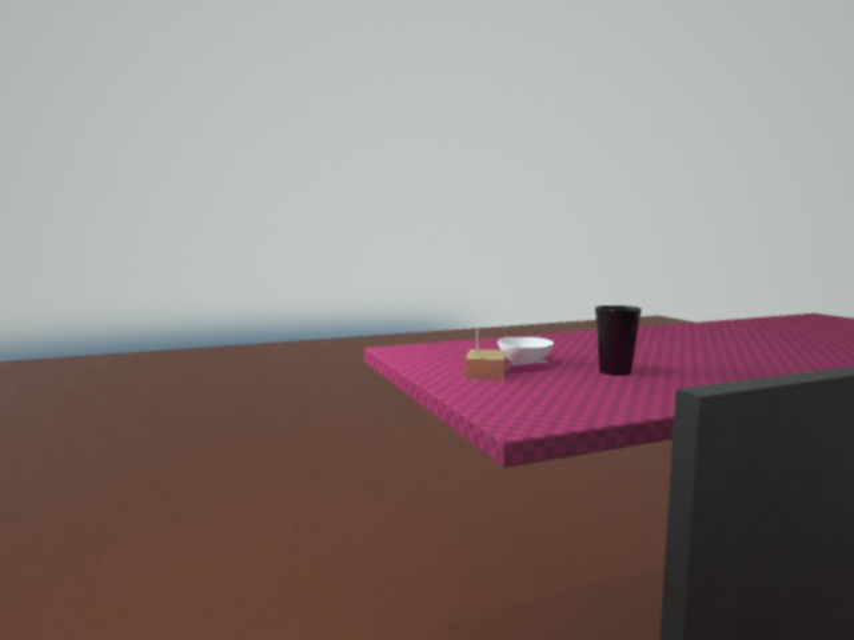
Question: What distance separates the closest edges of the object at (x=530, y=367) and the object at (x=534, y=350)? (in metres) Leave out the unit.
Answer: 0.014

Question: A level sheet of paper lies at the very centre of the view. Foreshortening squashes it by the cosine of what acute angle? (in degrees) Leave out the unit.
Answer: 81

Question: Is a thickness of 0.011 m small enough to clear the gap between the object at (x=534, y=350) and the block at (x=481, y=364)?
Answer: yes

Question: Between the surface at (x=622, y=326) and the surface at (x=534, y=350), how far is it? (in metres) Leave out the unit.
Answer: 0.143

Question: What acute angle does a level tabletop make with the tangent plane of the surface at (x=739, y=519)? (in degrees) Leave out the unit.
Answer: 90

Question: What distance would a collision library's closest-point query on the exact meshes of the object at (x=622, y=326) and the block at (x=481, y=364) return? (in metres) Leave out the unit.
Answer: 0.145

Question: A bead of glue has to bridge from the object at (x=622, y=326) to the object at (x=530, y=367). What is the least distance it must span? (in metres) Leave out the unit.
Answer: 0.079

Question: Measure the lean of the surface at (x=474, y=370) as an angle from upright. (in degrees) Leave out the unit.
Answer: 0

